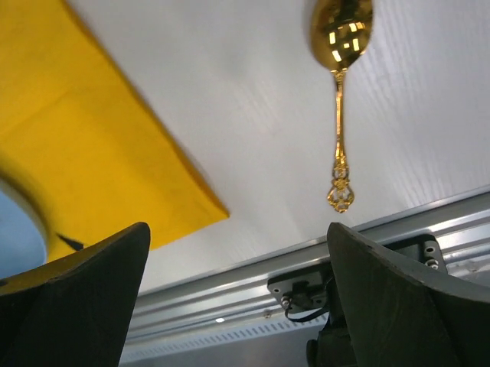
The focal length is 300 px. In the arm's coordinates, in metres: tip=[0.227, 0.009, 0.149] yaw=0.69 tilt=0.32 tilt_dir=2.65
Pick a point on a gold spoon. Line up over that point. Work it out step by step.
Gold spoon: pixel (341, 22)
Going straight down, the gripper lands at: (258, 125)
Offset right in the image ≈ 0.051 m
Offset up in the image ≈ 0.084 m
Image right, in the arm's axes = (cos(yaw), sin(yaw)) = (cos(0.69), sin(0.69)) = (0.771, 0.637)
Image up, in the arm's axes = (-sin(yaw), cos(yaw)) = (-0.637, 0.771)
Move = offset right · image right + offset up · image up = 0.051 · (0.771, 0.637) + 0.084 · (-0.637, 0.771) = (-0.014, 0.097) m
New position = tip + move = (0.227, 0.009) + (-0.014, 0.097) = (0.213, 0.106) m
Distance to move = √((-0.014)² + 0.097²) = 0.098 m
Lined up to begin with (within 0.02 m)? 0.098 ≥ 0.02, so no
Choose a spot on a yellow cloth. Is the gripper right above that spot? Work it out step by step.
Yellow cloth: pixel (104, 170)
Going straight down, the gripper lands at: (258, 125)
Offset right in the image ≈ -0.157 m
Offset up in the image ≈ -0.056 m
Image right, in the arm's axes = (cos(yaw), sin(yaw)) = (cos(0.69), sin(0.69)) = (0.771, 0.637)
Image up, in the arm's axes = (-sin(yaw), cos(yaw)) = (-0.637, 0.771)
Move = offset right · image right + offset up · image up = -0.157 · (0.771, 0.637) + (-0.056) · (-0.637, 0.771) = (-0.085, -0.143) m
New position = tip + move = (0.227, 0.009) + (-0.085, -0.143) = (0.142, -0.134) m
Distance to move = √((-0.085)² + (-0.143)²) = 0.166 m
Lined up (within 0.02 m)? 0.166 ≥ 0.02, so no
